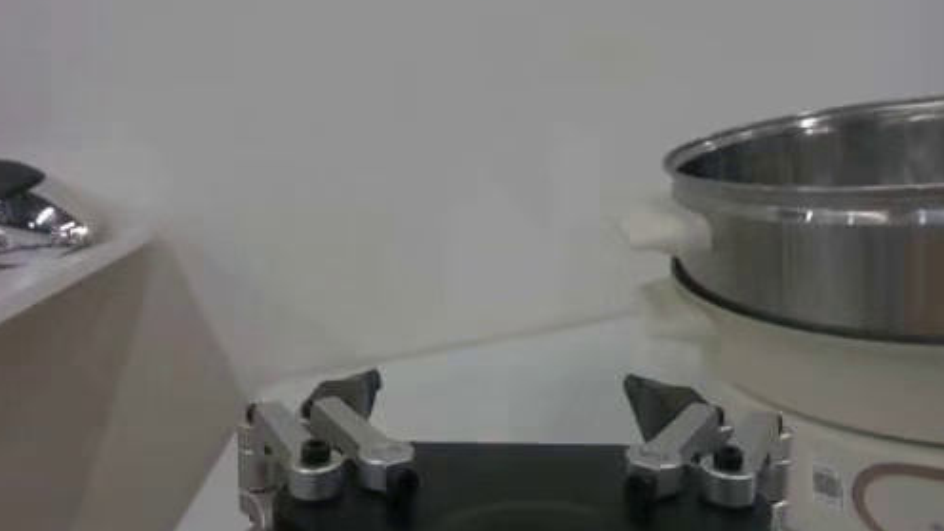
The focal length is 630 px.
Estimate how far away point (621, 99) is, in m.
0.680
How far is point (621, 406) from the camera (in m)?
0.558
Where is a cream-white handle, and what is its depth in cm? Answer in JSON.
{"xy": [661, 227], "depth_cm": 37.8}
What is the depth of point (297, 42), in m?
0.651
